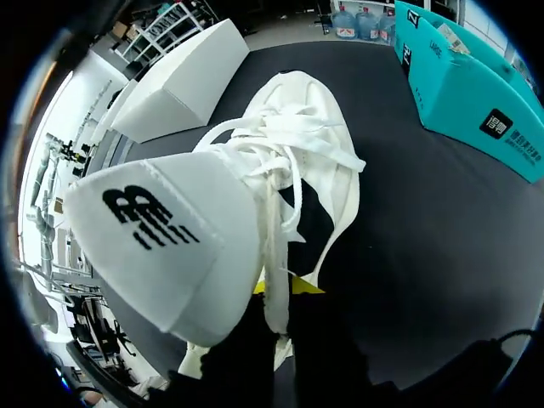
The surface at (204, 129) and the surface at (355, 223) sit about 33.6 cm from each other.
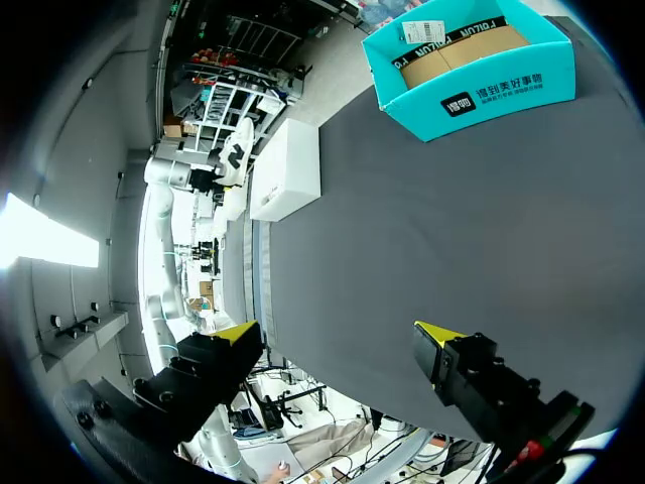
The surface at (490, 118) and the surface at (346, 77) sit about 237.6 cm from each other.
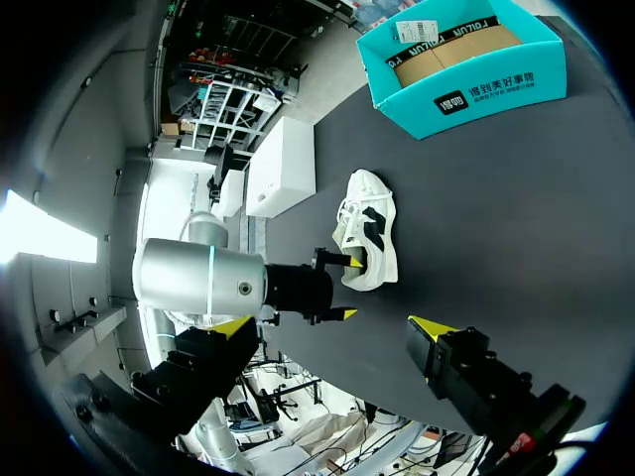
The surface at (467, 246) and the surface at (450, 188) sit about 11.7 cm from each other.
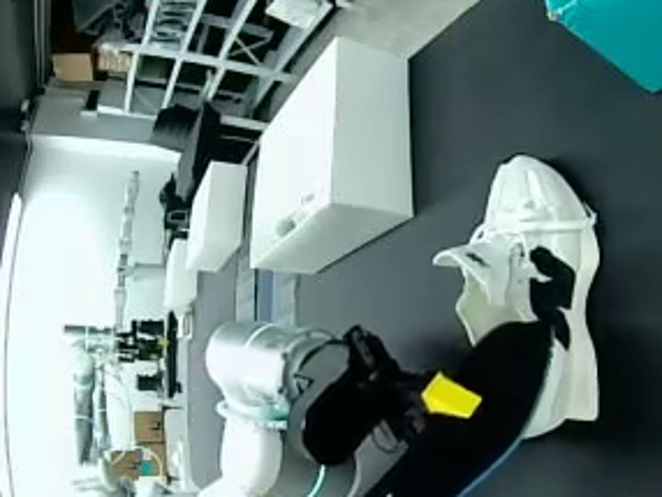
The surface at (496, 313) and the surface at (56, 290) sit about 484.3 cm from each other.
